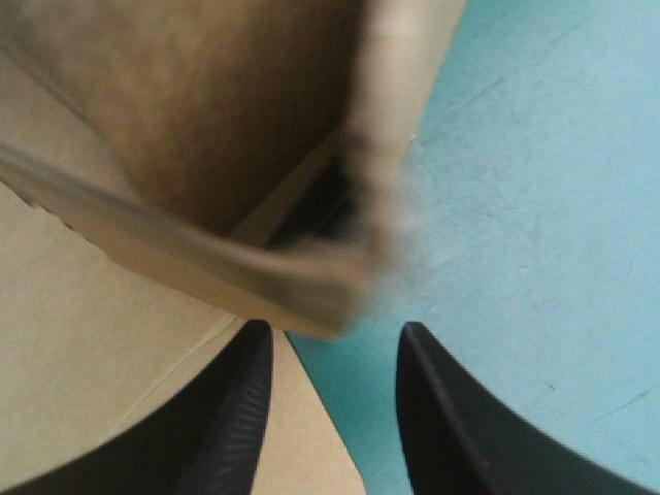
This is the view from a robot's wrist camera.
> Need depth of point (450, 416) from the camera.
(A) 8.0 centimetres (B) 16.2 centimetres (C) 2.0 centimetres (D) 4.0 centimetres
(A)
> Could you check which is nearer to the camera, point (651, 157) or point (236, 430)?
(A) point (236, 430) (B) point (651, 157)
(A)
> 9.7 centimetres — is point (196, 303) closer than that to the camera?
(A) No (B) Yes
(A)
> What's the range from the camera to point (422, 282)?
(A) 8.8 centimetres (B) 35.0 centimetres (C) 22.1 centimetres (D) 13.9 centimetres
(C)
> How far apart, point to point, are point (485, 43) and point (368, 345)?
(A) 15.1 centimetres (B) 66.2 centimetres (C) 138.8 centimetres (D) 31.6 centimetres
(A)
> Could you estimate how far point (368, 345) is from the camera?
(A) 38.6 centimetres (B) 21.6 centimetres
(B)
